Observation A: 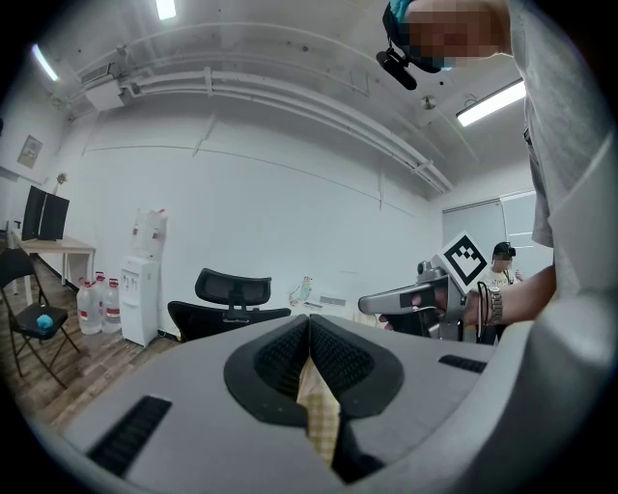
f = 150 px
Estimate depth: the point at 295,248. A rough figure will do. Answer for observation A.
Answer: 1.6 m
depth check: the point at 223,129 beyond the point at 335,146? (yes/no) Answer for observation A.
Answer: No
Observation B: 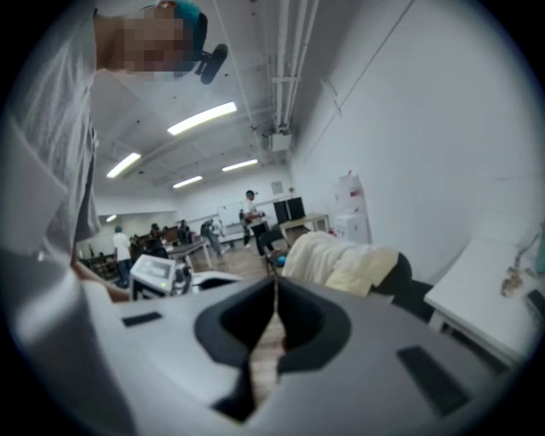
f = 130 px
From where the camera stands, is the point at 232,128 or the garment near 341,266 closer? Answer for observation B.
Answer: The garment near 341,266
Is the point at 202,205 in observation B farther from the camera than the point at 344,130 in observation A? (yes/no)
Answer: Yes
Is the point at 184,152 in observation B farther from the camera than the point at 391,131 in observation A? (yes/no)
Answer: Yes
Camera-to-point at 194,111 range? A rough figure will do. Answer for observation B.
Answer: 2.2 m
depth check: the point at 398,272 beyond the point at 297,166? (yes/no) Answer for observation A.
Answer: Yes
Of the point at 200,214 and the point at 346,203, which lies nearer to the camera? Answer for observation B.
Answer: The point at 346,203
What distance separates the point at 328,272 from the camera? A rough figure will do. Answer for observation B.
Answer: 0.2 m
